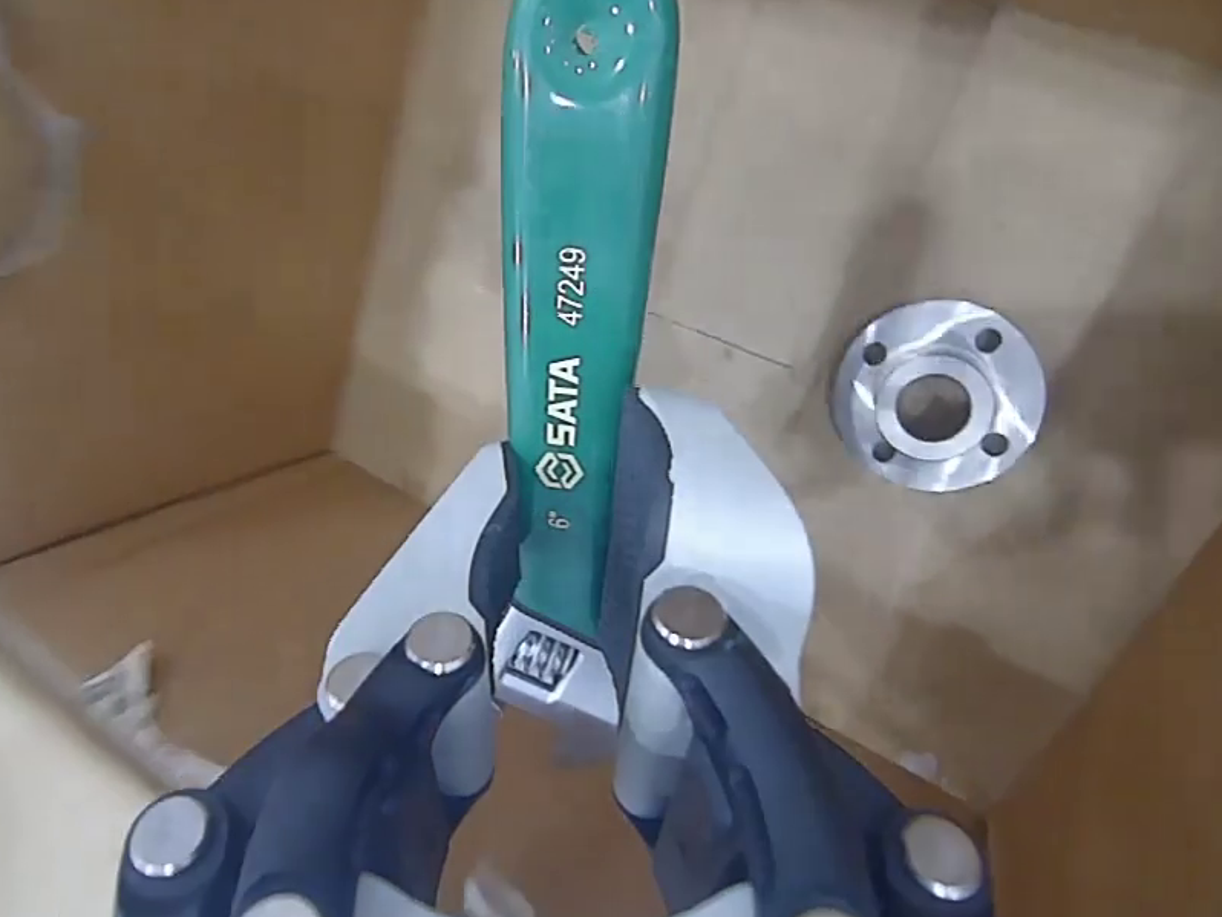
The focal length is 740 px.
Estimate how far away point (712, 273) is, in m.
0.235
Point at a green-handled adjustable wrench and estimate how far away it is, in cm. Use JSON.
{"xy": [587, 181], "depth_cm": 10.2}
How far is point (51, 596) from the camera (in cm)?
20.7
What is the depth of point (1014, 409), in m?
0.196
